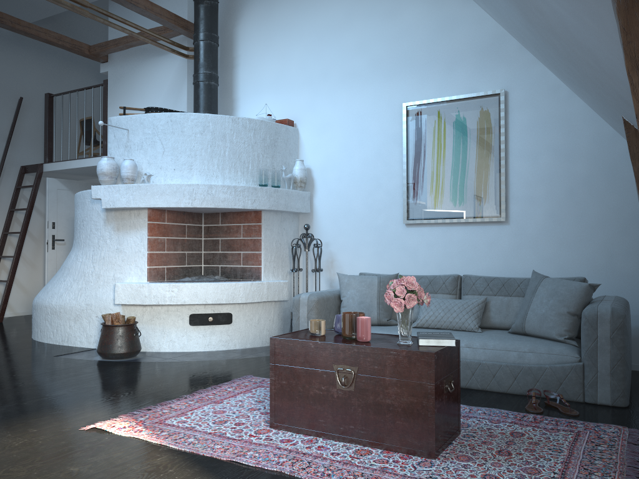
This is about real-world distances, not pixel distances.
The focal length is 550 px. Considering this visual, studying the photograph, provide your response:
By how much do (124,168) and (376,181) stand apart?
2.45 m

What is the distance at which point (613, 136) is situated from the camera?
14.9ft

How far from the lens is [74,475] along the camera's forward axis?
2351mm

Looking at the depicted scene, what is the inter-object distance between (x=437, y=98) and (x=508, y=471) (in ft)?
12.3

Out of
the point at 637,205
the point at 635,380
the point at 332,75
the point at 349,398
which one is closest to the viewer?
the point at 349,398

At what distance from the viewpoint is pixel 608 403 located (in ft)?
11.1

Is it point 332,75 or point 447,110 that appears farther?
point 332,75

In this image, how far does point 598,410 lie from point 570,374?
0.27 metres

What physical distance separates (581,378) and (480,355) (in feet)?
2.10

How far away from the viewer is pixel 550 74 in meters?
4.80

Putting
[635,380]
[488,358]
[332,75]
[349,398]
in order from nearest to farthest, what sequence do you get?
[349,398] < [488,358] < [635,380] < [332,75]

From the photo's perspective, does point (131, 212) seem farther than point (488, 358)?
Yes

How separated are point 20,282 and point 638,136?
813 cm

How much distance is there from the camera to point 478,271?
5076 millimetres

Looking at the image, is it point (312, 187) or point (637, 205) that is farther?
point (312, 187)

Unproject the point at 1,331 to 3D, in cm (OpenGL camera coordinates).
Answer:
(-380, -110, -661)

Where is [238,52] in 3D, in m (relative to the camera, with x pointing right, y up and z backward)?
(-0.96, 2.20, -6.52)

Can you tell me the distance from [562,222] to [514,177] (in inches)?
22.5

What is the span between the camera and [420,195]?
5.33 m

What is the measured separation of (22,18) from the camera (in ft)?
25.5

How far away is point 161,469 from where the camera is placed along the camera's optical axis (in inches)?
94.9

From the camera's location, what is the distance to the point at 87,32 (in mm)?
8931

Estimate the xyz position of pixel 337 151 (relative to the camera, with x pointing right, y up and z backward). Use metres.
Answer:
(0.19, 0.92, -5.83)
